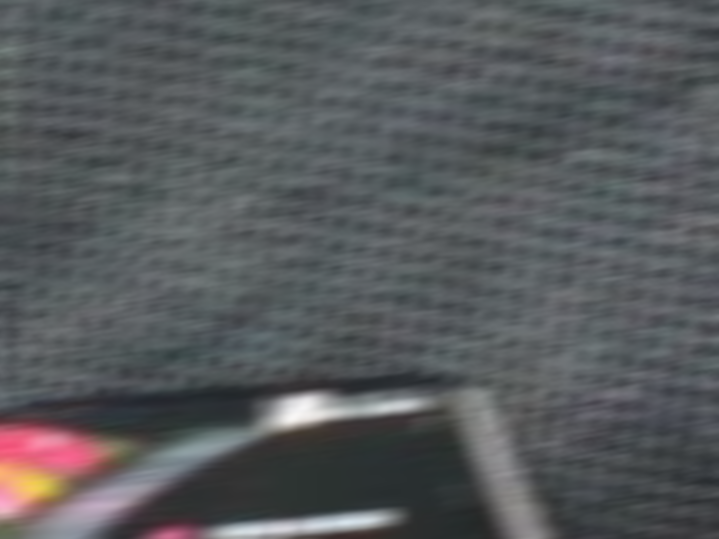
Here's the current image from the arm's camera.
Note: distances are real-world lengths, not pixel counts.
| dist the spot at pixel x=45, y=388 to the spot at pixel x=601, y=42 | 6.4 centimeters |
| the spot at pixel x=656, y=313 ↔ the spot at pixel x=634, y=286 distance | 0.4 centimeters |
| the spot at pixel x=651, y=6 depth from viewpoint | 13.2 centimeters |
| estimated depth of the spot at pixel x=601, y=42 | 13.3 centimeters |
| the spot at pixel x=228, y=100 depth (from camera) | 13.1 centimeters |
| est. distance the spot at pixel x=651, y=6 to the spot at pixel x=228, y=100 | 4.1 centimeters |
